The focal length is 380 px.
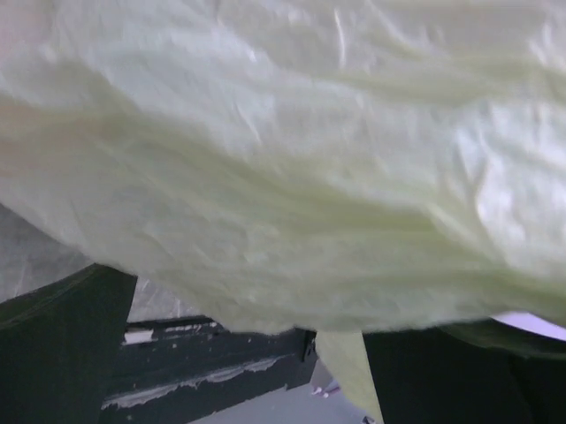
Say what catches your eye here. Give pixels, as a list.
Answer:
- bag (309, 158)

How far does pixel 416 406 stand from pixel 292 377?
523 mm

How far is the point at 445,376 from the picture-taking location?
7.5 cm

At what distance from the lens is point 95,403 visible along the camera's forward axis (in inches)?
4.29

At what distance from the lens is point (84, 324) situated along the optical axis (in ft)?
0.329

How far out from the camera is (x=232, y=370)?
0.454 meters

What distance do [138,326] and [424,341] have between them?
314 millimetres

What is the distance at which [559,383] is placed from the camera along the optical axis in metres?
0.051

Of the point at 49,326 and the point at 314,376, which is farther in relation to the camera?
the point at 314,376

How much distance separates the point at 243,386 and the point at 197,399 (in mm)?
77

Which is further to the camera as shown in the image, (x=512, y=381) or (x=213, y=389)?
(x=213, y=389)

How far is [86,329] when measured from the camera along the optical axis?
0.101m

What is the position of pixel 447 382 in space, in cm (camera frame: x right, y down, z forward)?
(3.1, 3.3, 7.4)

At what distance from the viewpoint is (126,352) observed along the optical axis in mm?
335

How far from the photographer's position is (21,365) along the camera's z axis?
2.89 inches

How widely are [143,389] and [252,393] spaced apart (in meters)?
0.184

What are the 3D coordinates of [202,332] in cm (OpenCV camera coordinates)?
(-8.7, 13.0, 40.4)

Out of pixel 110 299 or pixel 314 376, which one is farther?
pixel 314 376
